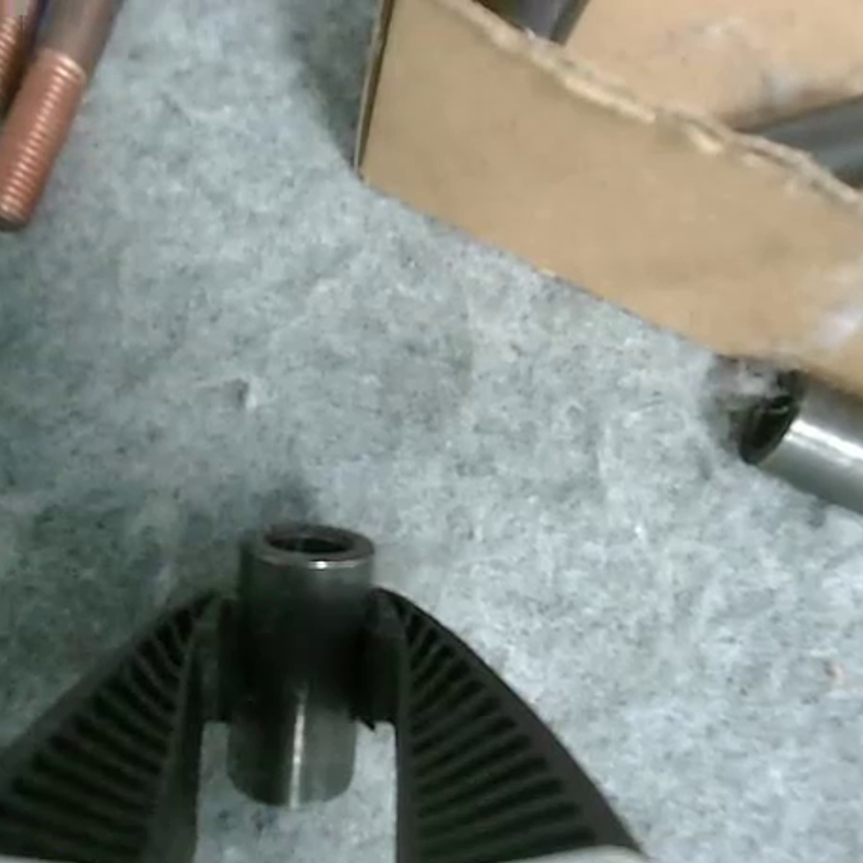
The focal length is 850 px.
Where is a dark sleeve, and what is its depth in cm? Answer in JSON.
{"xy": [302, 669], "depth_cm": 11.1}
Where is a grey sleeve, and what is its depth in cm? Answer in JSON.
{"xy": [831, 441], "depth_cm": 14.2}
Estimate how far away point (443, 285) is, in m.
0.15
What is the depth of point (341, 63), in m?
0.17
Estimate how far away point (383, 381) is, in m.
0.15
